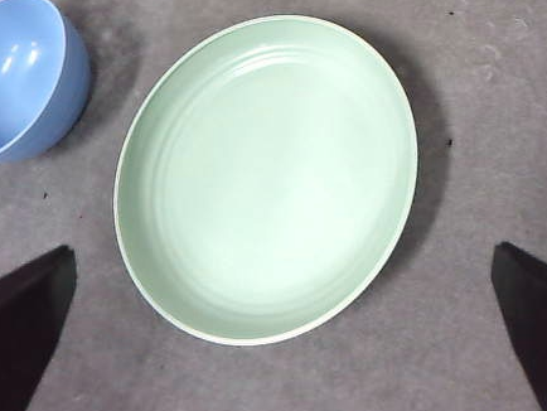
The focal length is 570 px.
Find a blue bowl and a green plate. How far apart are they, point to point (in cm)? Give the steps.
Blue bowl: at (9, 92), depth ~ 47.0 cm
Green plate: at (266, 172), depth ~ 36.0 cm
Offset in the image plane ~ 22.2 cm
Depth offset = 47.0 - 36.0 = 11.0 cm
Straight-line distance = sqrt(offset in the image plane**2 + depth offset**2) = sqrt(22.2**2 + 11.0**2) = 24.8 cm
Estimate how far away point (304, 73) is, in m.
0.374
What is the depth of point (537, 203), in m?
0.290
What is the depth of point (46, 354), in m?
0.111
